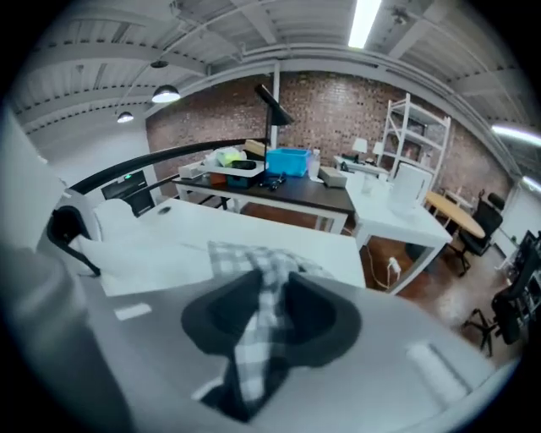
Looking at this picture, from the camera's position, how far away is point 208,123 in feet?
9.081

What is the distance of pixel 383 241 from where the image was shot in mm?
1333

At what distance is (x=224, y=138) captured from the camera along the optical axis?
284.5cm

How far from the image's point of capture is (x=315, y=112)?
1.982 m

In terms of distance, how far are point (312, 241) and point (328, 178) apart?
51.5 cm

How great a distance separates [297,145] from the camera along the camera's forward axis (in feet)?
7.929

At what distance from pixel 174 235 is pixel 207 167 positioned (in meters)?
0.448

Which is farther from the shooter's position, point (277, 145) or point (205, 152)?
point (205, 152)

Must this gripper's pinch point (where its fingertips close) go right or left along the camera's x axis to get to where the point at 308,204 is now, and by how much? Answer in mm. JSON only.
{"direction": "right", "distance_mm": 167}

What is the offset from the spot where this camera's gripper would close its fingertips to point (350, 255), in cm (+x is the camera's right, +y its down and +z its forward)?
(21.2, 6.6, 19.0)

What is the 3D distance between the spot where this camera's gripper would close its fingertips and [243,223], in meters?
0.307

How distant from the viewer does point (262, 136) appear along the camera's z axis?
2.552 m

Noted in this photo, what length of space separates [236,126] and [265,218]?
2.370m

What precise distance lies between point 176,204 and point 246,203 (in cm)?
157.5

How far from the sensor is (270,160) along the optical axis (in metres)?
0.876

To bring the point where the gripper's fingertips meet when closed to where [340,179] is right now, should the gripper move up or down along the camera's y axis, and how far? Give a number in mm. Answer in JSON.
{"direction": "up", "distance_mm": 236}

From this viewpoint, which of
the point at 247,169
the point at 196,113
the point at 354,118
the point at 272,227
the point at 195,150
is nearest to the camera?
the point at 272,227

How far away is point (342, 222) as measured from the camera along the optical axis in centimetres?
56.1

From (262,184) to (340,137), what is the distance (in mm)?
2300

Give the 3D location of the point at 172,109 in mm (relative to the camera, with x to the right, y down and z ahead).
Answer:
(-3277, -3302, 2826)

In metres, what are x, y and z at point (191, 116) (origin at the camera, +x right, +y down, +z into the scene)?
(-2.326, -2.710, 2.786)

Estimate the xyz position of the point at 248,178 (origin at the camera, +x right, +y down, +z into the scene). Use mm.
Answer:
(-127, -166, 644)

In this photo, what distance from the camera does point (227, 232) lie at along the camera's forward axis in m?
0.362

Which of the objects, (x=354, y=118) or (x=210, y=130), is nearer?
(x=354, y=118)

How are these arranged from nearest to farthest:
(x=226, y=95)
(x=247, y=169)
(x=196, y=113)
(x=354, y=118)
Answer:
(x=247, y=169), (x=354, y=118), (x=226, y=95), (x=196, y=113)

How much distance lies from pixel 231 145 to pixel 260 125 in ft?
4.569
